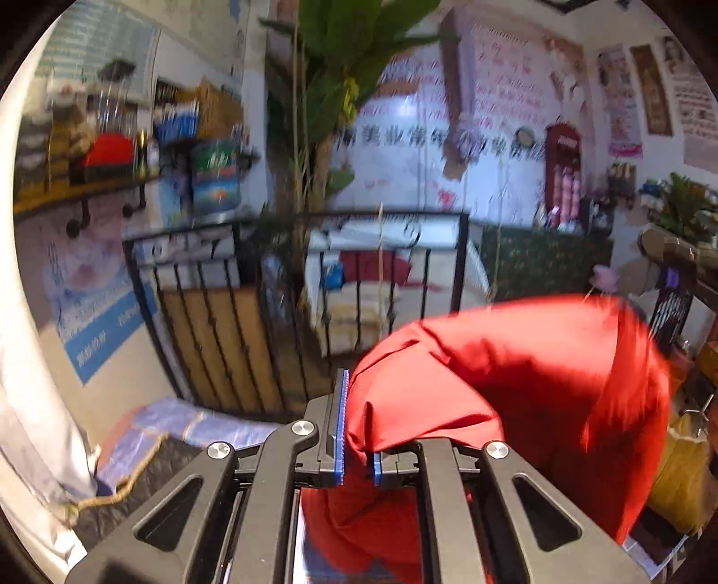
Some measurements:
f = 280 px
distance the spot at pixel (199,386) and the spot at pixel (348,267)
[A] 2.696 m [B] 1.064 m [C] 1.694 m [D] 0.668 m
[B] 1.064 m
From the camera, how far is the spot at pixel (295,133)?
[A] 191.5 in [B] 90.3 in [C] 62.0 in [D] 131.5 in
[C] 62.0 in
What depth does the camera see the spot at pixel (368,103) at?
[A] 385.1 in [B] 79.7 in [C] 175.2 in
[B] 79.7 in
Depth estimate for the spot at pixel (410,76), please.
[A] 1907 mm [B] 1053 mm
[A] 1907 mm
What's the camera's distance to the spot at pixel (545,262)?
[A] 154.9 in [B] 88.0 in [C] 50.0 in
[B] 88.0 in
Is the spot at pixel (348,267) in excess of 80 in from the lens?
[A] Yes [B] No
[B] No
